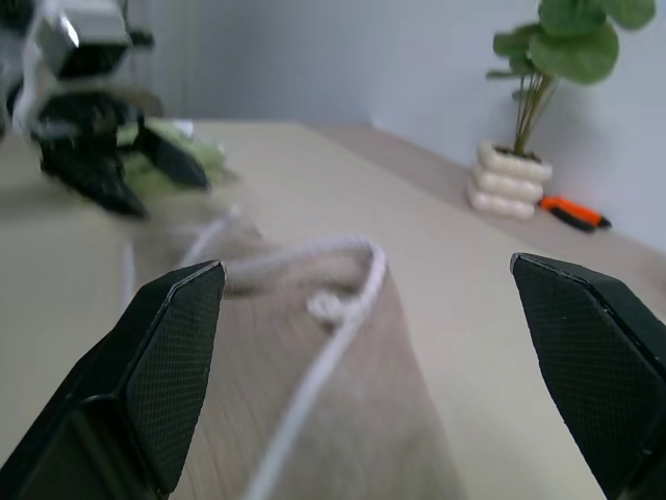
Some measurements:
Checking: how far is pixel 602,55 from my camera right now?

The camera is 43.4 cm from pixel 602,55.

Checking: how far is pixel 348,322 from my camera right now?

The camera is 27.6 cm from pixel 348,322.

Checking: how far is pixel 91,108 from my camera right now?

The camera is 27.7 cm from pixel 91,108.

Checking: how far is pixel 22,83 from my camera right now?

The camera is 25.8 cm from pixel 22,83.

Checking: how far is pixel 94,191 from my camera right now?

The camera is 25.9 cm from pixel 94,191.

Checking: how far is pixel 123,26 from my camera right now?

The camera is 24.4 cm from pixel 123,26.

